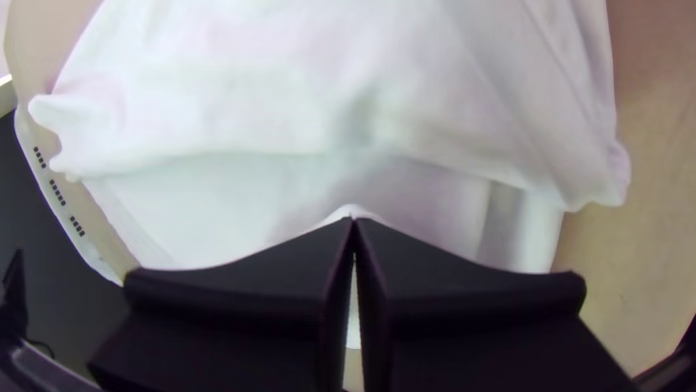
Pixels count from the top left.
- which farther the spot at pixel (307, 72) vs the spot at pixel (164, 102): the spot at pixel (164, 102)
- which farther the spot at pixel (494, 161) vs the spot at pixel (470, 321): the spot at pixel (494, 161)
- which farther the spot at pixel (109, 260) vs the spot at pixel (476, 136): the spot at pixel (109, 260)
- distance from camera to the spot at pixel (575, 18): 8.1 cm
